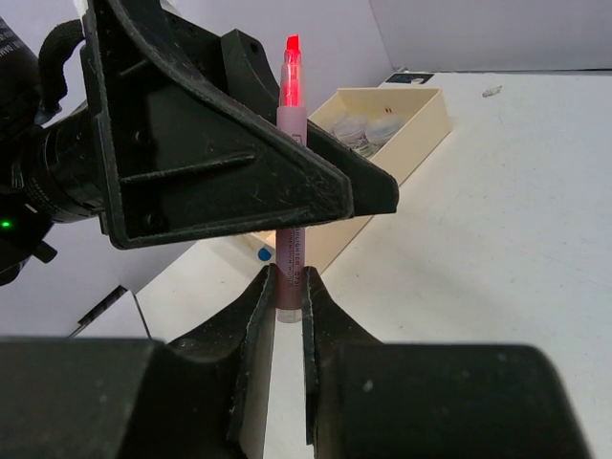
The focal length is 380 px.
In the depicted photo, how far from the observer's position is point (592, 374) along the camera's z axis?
284 mm

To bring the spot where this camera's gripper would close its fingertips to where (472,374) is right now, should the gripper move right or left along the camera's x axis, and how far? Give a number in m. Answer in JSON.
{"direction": "right", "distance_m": 0.021}

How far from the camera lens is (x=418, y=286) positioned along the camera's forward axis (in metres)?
0.41

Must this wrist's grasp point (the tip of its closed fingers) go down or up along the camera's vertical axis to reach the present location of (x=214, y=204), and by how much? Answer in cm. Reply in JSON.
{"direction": "up", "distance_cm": 2.7}

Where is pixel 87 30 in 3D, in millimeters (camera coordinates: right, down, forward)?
(-80, -75, 135)

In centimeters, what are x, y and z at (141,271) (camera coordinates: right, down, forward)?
(-31.5, 6.8, 71.2)

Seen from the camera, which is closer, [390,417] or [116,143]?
[390,417]

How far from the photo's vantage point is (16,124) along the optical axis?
0.18 meters

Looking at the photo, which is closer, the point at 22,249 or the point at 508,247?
the point at 22,249

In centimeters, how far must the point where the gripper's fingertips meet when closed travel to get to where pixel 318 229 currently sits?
31.9

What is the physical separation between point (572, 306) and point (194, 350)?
0.36 metres

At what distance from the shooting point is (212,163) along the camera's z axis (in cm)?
12.5

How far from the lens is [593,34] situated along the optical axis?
52.2 centimetres

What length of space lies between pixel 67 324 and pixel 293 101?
0.72 m

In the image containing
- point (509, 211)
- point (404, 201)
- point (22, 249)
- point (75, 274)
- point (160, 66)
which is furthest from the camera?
point (75, 274)

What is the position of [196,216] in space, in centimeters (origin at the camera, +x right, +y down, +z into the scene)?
(-3.9, -0.7, 13.2)

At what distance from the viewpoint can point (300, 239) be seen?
142 mm

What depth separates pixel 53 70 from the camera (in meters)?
0.18

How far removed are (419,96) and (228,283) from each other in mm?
407

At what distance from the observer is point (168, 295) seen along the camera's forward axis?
0.63 meters

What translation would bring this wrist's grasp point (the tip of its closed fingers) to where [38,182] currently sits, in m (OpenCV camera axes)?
(-0.131, -0.044, 0.041)

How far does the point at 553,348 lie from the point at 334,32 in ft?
2.25

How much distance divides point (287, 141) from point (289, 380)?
0.34 m

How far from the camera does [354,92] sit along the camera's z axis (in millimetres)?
664

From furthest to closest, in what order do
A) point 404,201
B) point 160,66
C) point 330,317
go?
1. point 404,201
2. point 160,66
3. point 330,317

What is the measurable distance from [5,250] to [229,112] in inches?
6.60

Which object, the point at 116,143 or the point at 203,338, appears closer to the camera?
the point at 203,338
